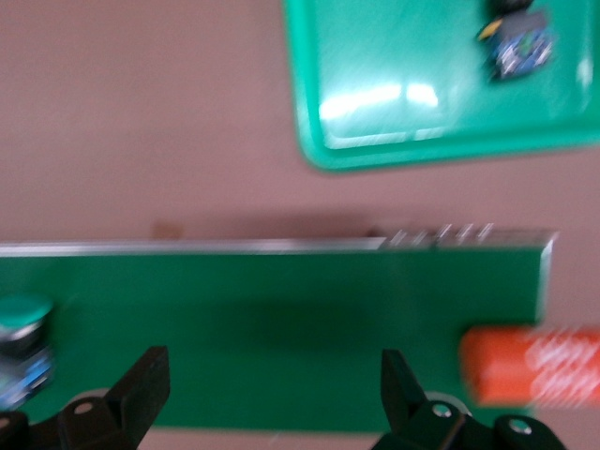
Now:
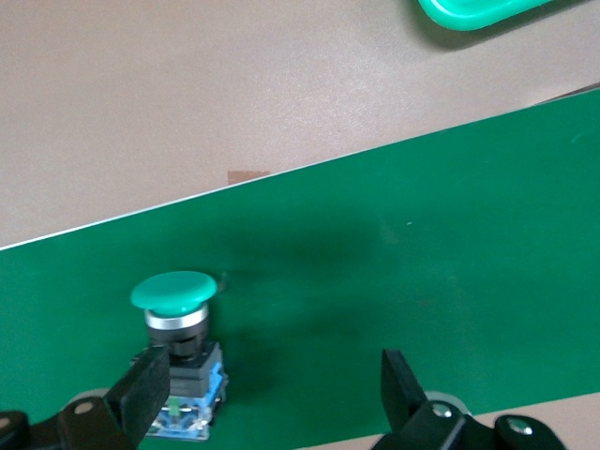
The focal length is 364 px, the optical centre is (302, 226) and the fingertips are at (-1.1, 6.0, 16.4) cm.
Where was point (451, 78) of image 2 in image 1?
[323, 193]
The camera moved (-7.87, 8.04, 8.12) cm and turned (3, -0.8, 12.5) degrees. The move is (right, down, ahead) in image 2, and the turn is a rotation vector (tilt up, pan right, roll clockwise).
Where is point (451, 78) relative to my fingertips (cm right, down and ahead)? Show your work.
Same point in image 1: (323, 193)
Lens distortion: small
Corrected for the turn = (323, 193) rotated by (-3, 0.8, -12.5) degrees = (322, 208)
Shift in y = 208 − 78 = 130 px
Pixels from centre = 208 − 226 = -18 px
Depth = (focal length × move down − pixels from centre × move ahead) ÷ shift = (364 × 8.04 − (-18) × 8.12) ÷ 130 = (2926.56 − (-146.16)) ÷ 130 = 3072.72 ÷ 130 = 23.6 cm
Right of the camera ≈ 9.8 cm
Down from the camera ≈ -9.8 cm
From the fingertips = (right, down, depth) − fingertips = (9.8, -9.8, 23.6) − (-1.1, 6.0, 16.4) = (10.9, -15.8, 7.2) cm
Between the fingers? no
